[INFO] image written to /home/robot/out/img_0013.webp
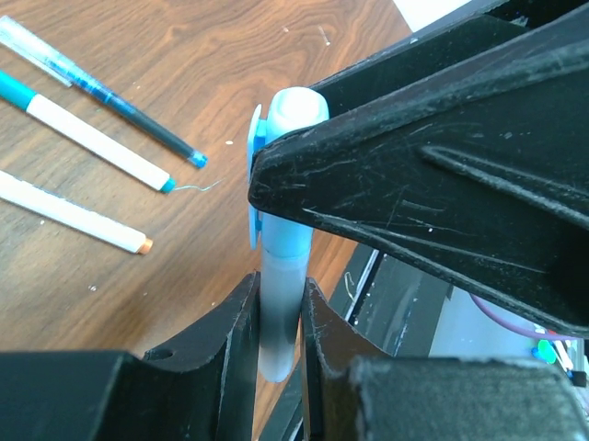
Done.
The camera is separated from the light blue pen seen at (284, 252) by 11.1 cm.
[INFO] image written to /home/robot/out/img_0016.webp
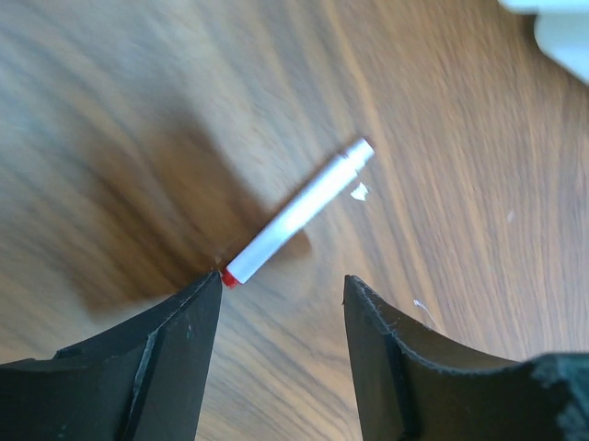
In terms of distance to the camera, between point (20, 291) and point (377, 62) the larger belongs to point (377, 62).
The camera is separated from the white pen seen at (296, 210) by 15.3 cm.
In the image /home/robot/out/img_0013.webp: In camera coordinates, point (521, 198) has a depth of 6.9 cm.
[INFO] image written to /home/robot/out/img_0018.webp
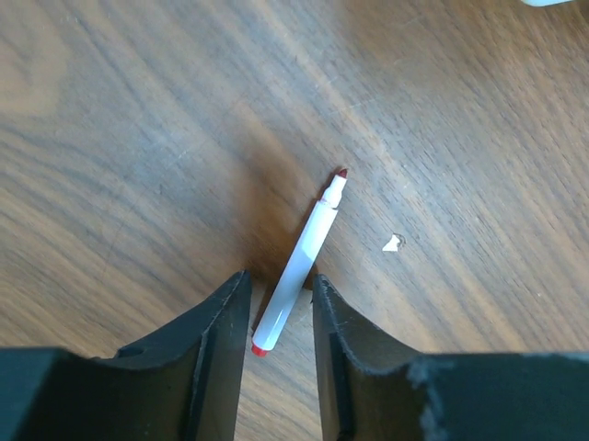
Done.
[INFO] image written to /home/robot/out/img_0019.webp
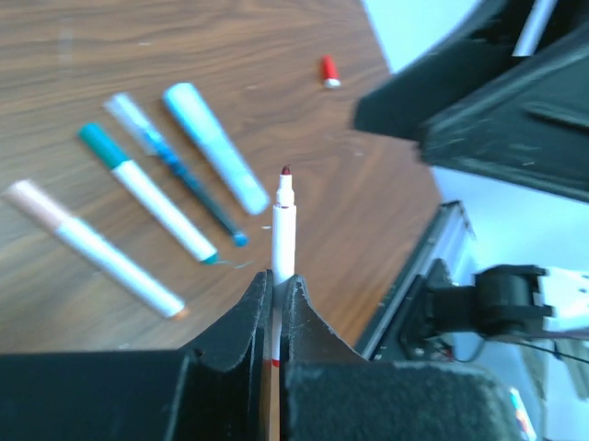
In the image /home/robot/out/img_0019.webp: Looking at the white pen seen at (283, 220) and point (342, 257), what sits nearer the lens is the white pen seen at (283, 220).
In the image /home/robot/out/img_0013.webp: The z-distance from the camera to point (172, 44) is 28.3 cm.
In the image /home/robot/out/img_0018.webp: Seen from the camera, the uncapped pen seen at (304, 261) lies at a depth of 14.6 cm.
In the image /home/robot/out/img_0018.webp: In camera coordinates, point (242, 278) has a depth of 13.2 cm.
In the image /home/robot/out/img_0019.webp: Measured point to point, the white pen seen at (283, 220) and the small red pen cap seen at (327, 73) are 37.2 cm apart.
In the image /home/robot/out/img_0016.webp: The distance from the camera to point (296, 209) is 15.3 cm.
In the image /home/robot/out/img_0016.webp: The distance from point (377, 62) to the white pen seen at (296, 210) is 7.0 cm.
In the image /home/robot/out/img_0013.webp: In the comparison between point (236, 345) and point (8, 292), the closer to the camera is point (236, 345).
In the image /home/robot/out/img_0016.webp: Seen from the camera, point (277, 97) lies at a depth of 13.6 cm.
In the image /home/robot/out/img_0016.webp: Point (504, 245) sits 21.9 cm from the camera.
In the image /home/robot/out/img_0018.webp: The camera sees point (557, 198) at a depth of 14.8 cm.
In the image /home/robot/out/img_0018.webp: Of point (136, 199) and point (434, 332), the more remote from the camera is point (434, 332).
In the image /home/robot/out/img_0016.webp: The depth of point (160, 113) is 12.2 cm.
